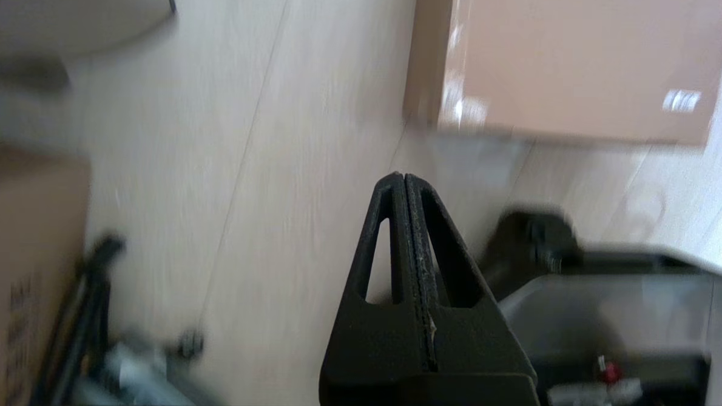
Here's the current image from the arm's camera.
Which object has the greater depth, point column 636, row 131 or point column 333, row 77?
Point column 333, row 77
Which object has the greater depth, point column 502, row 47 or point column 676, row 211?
Point column 676, row 211
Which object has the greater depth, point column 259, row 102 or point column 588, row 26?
Point column 259, row 102
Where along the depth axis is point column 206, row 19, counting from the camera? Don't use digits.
Twenty inches
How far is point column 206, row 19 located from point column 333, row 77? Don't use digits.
Seven inches
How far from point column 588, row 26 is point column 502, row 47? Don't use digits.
Four inches
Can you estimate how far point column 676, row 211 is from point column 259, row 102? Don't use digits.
Twenty-nine inches
